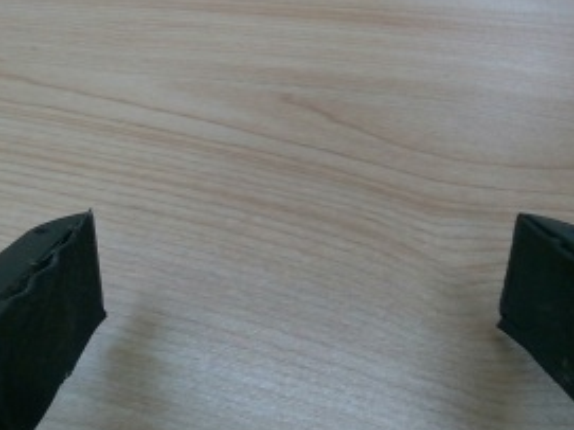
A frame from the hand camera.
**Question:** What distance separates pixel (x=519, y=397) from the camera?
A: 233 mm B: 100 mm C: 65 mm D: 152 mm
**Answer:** B

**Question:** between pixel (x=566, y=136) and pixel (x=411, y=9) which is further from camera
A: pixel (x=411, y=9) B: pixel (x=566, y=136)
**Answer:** A

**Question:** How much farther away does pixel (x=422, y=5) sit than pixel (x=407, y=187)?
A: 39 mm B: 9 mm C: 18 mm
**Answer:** A

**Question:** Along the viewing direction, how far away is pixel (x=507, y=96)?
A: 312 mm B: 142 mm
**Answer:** B

